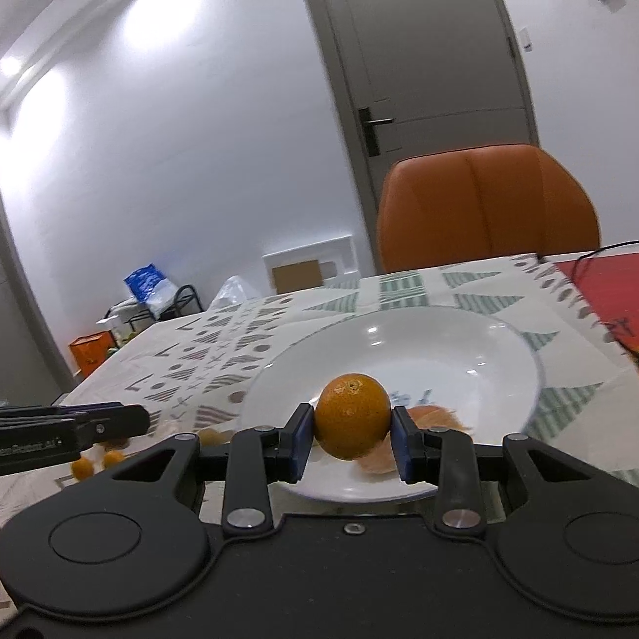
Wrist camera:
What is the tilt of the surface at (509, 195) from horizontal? 73 degrees
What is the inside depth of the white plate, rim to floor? 1.3 inches
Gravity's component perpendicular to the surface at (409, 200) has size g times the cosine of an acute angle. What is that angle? 60 degrees
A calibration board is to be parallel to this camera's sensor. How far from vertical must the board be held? 23 degrees
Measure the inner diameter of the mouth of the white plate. 7.6 inches
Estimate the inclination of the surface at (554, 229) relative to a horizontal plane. 75 degrees
